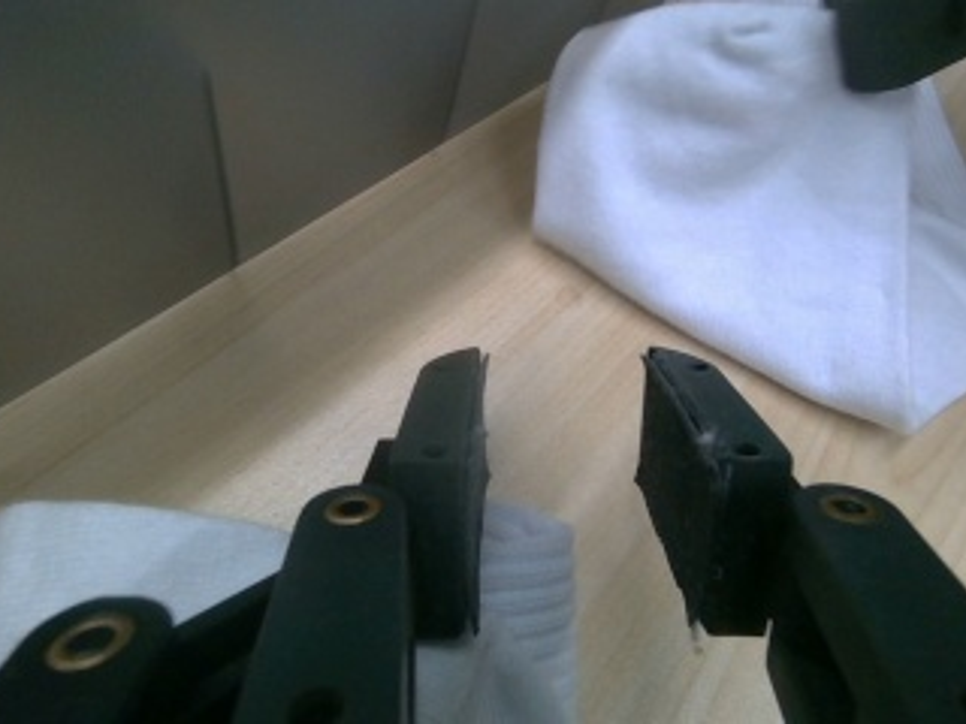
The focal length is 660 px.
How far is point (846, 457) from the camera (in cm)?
14.4
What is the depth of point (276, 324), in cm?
12.8
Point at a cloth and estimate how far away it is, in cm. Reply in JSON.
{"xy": [756, 194], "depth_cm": 14.6}
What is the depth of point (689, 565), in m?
0.079
